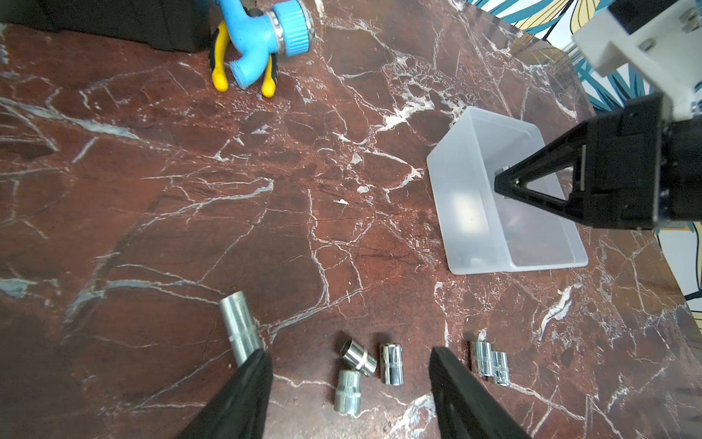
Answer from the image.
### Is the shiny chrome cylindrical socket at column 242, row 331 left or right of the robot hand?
left

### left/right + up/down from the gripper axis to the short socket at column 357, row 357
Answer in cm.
right: 0.5 cm, then down: 7.6 cm

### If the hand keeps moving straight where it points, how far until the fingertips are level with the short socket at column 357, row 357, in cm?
5.4 cm

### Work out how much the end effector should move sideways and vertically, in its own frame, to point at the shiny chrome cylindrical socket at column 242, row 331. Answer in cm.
left: 6.8 cm, then down: 4.2 cm

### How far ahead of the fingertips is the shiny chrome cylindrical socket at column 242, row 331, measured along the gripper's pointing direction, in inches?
1.8 in

